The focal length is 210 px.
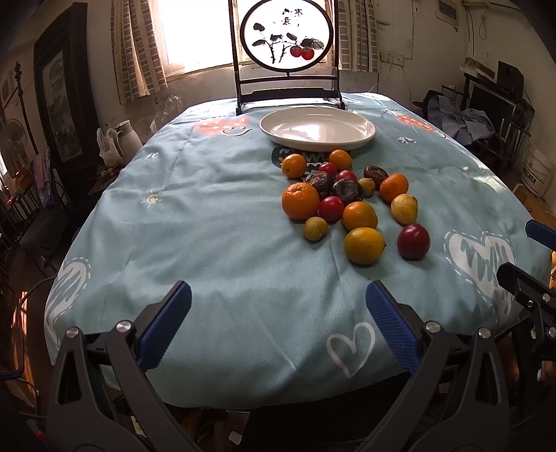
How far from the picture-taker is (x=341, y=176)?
0.949 ft

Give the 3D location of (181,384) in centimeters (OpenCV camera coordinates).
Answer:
(-7.9, 13.4, 12.2)

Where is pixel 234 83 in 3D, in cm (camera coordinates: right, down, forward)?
(-27.0, -83.8, 110.0)

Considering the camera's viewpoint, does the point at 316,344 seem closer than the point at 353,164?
Yes

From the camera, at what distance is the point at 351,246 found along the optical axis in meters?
0.194

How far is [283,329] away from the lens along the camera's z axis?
15.4 cm

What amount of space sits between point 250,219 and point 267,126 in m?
0.282

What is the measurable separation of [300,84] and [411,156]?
3.502 feet

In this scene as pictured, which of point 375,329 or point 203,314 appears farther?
point 203,314

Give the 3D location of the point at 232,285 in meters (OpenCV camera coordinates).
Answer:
(-0.043, 0.061, 0.194)

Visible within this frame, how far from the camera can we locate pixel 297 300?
17.3 centimetres

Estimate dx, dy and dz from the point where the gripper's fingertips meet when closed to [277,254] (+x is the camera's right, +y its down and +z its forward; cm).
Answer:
(0.0, 0.1, 9.2)

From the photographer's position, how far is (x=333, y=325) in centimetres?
14.8

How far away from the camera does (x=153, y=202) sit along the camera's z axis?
12.13 inches

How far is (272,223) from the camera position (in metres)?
0.259

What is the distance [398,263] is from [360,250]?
5.3cm

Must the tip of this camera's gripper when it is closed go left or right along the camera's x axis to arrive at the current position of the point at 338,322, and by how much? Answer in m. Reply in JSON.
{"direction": "right", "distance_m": 0.047}

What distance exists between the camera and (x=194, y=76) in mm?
1029

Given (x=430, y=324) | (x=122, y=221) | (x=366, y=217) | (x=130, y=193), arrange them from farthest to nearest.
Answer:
(x=130, y=193) → (x=122, y=221) → (x=366, y=217) → (x=430, y=324)

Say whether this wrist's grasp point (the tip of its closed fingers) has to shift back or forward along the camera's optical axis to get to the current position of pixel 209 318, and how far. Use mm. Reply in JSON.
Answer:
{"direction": "forward", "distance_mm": 34}

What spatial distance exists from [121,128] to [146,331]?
116.7cm

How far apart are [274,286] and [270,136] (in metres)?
0.295

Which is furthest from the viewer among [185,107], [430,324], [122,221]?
[185,107]

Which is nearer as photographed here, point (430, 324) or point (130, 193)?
point (430, 324)

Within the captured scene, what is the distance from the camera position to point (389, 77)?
105.8 centimetres

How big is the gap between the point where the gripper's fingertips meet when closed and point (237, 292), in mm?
73

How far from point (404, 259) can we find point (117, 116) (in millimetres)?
1766
